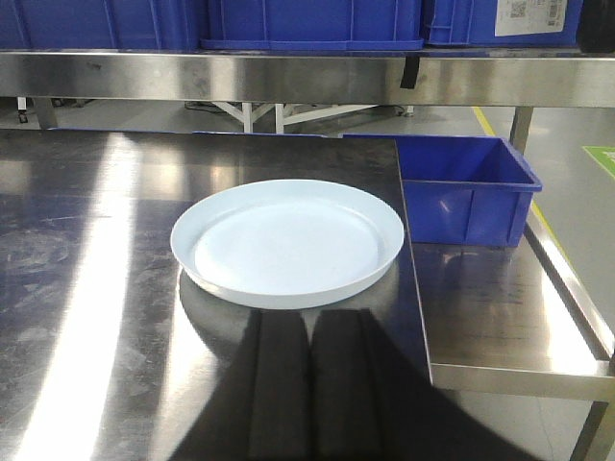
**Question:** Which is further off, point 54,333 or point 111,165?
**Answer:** Point 111,165

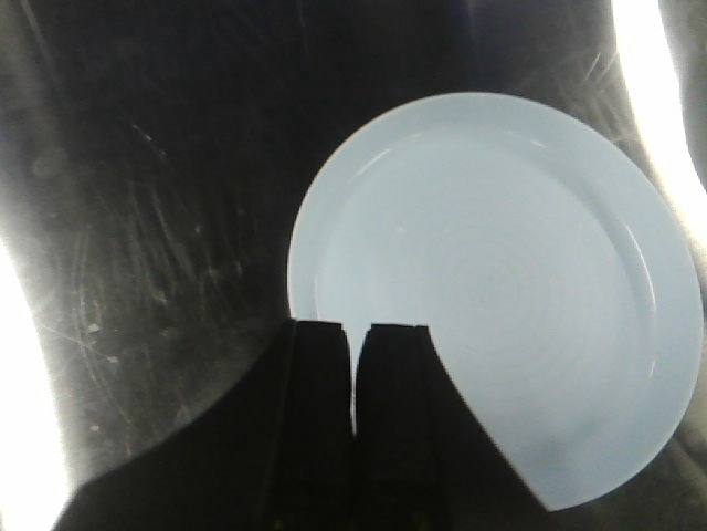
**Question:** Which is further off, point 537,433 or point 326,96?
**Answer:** Point 326,96

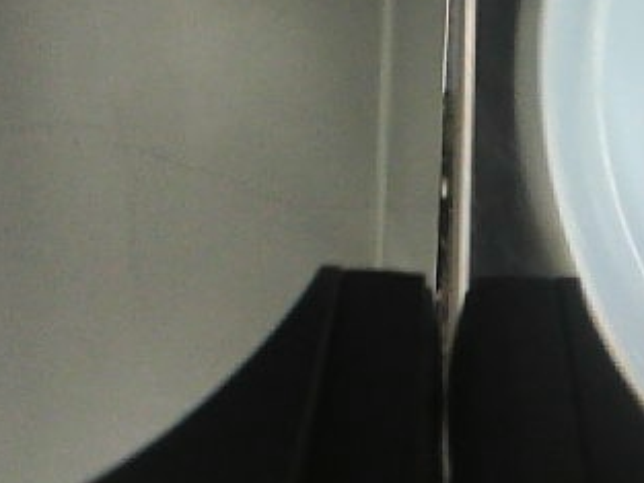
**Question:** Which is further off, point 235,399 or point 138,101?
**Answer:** Point 138,101

